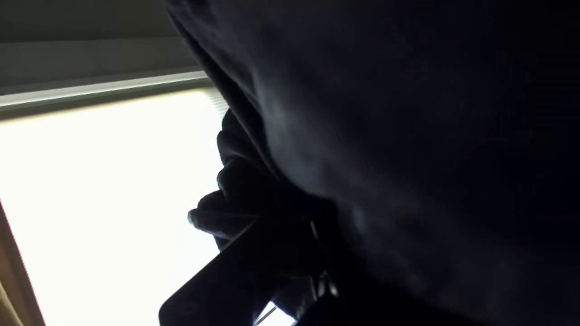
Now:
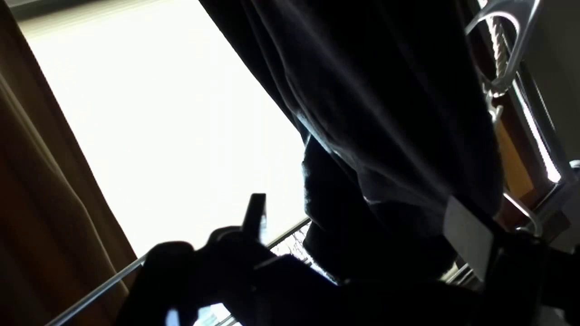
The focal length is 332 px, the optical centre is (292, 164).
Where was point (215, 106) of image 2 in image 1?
[165, 216]
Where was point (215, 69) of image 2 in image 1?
[168, 180]
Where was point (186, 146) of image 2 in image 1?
[132, 259]
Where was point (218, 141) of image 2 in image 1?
[165, 252]
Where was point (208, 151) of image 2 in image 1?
[155, 263]
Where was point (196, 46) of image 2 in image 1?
[151, 158]
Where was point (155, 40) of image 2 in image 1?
[111, 152]
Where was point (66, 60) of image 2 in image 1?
[9, 170]
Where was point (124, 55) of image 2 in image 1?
[76, 166]
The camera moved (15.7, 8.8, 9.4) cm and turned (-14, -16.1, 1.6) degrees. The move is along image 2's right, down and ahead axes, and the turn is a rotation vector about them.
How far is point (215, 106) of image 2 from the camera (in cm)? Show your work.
Same point in image 1: (165, 216)
Lens distortion: small
With the camera's turn undone = (165, 216) rotated by (14, 16.1, -1.6) degrees = (265, 135)
Shift in x = 265 - 215 = 50 px
Pixels from centre = 265 - 292 = -27 px
Depth = (focal length × move right - pixels from centre × move ahead) / shift = (332 × 15.7 - (-27) × 9.4) / 50 = (5212.4 - (-253.8)) / 50 = 5466.2 / 50 = 109.3 cm
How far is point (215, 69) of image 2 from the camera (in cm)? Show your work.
Same point in image 1: (168, 180)
Lens distortion: small
With the camera's turn undone = (168, 180) rotated by (14, 16.1, -1.6) degrees = (265, 101)
Shift in x = 265 - 215 = 50 px
Pixels from centre = 265 - 292 = -27 px
Depth = (focal length × move right - pixels from centre × move ahead) / shift = (332 × 15.7 - (-27) × 9.4) / 50 = (5212.4 - (-253.8)) / 50 = 5466.2 / 50 = 109.3 cm
